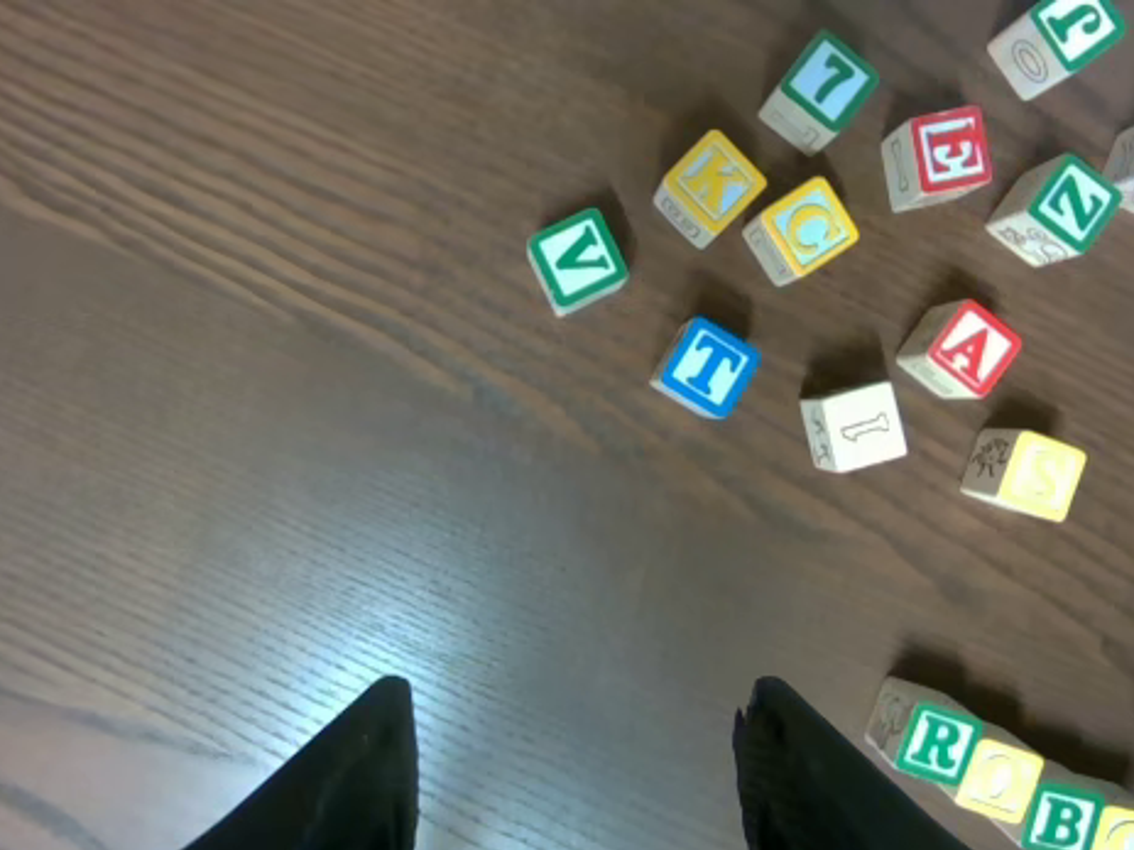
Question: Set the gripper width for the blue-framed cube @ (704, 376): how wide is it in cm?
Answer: about 3.2 centimetres

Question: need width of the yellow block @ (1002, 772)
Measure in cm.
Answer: about 2.9 centimetres

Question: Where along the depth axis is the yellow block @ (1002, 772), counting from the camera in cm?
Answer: about 32.1 centimetres

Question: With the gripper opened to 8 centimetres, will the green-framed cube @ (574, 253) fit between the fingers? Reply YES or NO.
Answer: YES

